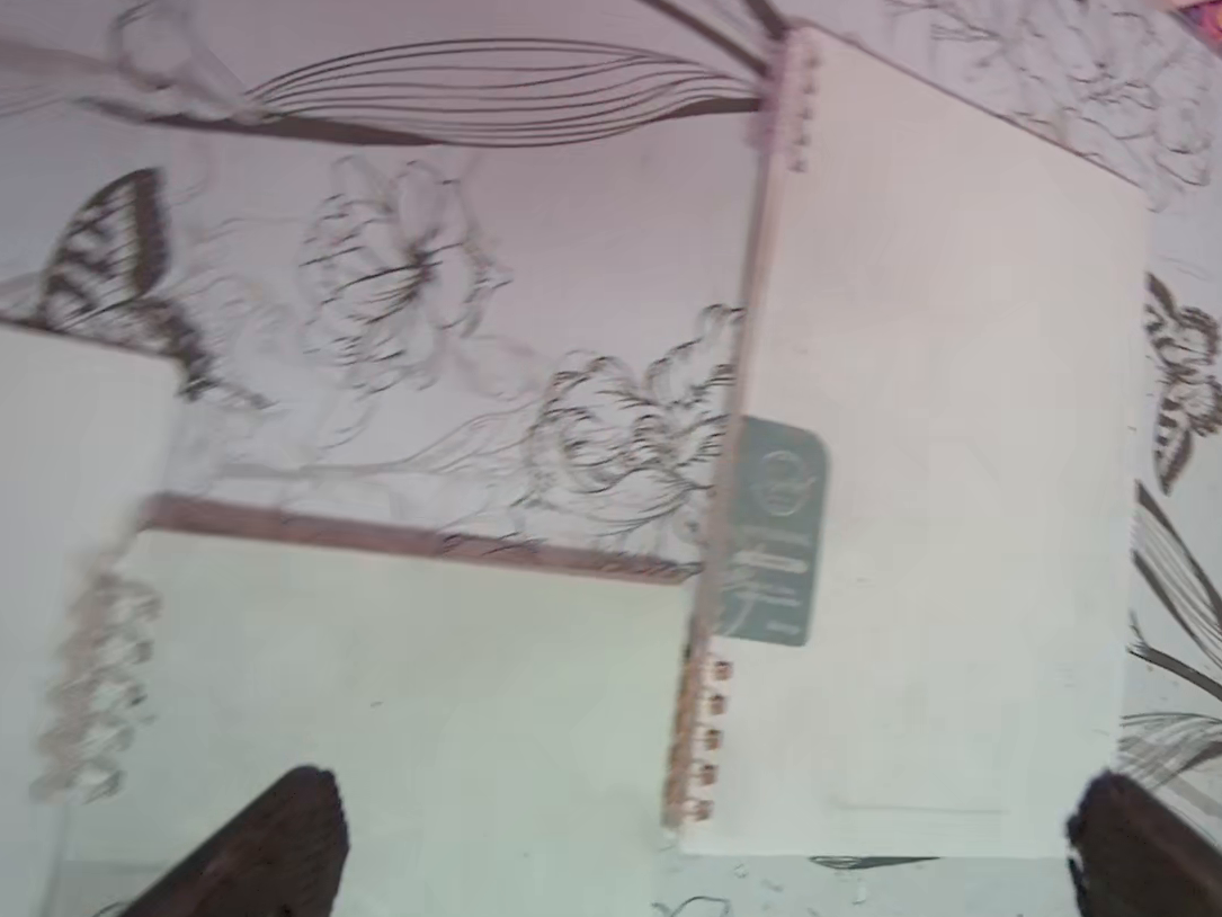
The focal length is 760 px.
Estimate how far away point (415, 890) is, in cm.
20.8
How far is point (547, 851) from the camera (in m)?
0.22
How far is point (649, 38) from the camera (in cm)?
25.7
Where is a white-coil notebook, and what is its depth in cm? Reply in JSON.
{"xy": [947, 266], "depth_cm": 28.9}
